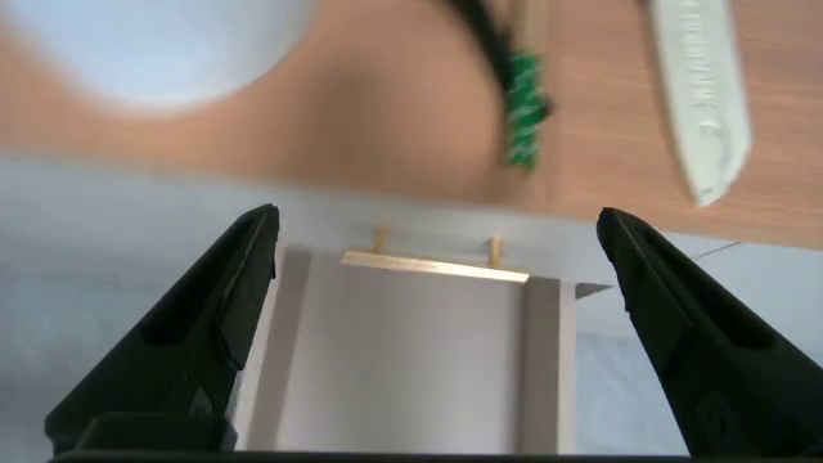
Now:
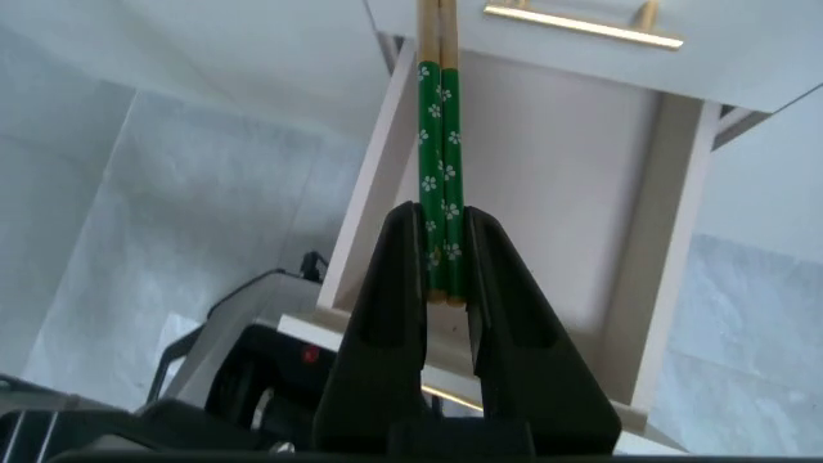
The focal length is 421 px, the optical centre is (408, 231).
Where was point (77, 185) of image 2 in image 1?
out of view
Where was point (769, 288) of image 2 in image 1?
[650, 368]
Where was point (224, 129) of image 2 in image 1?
[87, 285]
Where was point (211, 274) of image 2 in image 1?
out of view
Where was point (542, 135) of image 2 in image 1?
[427, 291]
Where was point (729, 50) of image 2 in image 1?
[570, 273]
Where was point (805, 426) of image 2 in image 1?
out of view
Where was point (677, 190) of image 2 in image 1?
[555, 350]
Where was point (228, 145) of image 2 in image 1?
[93, 304]
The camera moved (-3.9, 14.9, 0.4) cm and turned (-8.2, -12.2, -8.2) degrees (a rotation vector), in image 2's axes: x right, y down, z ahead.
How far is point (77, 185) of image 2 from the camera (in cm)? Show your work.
Match in image 1: out of view, so can't triangulate
Depth ≈ 103.0 cm
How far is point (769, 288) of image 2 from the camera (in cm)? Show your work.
Match in image 1: (650, 368)
Lens distortion: small
With the camera's turn undone = (650, 368) rotated by (8.2, 12.2, 8.2) degrees = (751, 363)
Shift in y = 363 − 288 = 75 px
Pixels from centre = 363 − 231 = 132 px
Depth = (focal length × move down − pixels from centre × move ahead) ÷ shift = (421 × 14.9 − 132 × 0.4) ÷ 75 = (6272.9 − 52.8) ÷ 75 = 6220.1 ÷ 75 = 82.9 cm
